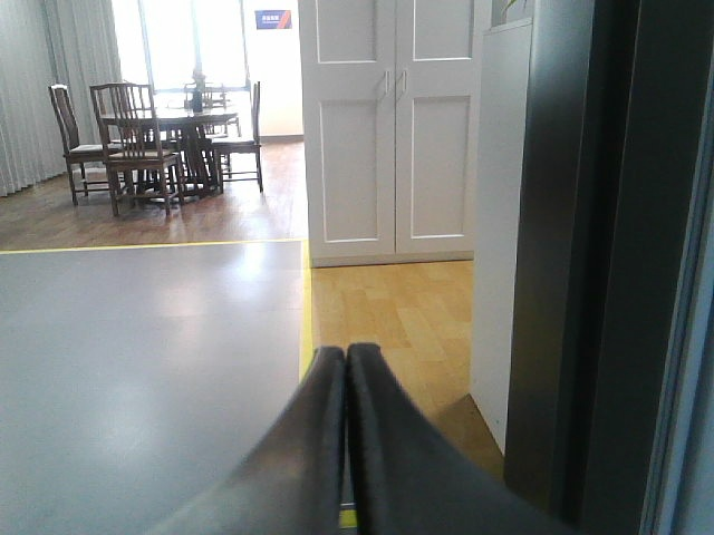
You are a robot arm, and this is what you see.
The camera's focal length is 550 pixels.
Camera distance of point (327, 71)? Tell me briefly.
Relative to the camera, point (327, 71) sits at a depth of 243 centimetres.
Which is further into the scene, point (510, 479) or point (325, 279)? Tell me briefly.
Of point (510, 479) and point (325, 279), the one with the larger depth is point (325, 279).
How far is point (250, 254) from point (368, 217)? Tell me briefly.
The straight-line distance between point (250, 254) and point (368, 217) is 72 centimetres.
